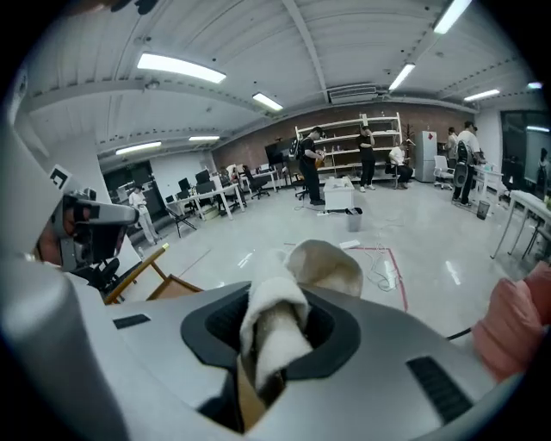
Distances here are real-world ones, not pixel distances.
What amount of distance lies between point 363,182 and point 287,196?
2058 mm

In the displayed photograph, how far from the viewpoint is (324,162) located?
12.048 feet

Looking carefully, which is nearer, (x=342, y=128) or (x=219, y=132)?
(x=342, y=128)

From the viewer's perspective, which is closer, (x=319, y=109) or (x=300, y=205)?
(x=300, y=205)

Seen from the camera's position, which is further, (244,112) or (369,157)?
(244,112)

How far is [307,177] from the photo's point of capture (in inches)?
95.80

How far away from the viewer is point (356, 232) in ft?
4.969

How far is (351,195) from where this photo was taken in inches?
73.39

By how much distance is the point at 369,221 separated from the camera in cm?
163.3

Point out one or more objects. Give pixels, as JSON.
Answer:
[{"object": "cloth", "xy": [280, 332]}]

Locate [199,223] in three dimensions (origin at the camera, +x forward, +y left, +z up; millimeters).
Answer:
(3306, 2101, -144)

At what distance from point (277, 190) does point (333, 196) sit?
285.9 centimetres

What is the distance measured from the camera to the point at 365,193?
2650mm

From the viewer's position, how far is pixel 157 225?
12.456 ft

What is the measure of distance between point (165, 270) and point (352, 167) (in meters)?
5.113

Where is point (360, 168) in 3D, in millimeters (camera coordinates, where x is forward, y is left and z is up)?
(3377, -2589, 1516)

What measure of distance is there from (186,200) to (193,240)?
1.602 meters

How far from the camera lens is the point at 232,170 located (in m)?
3.617
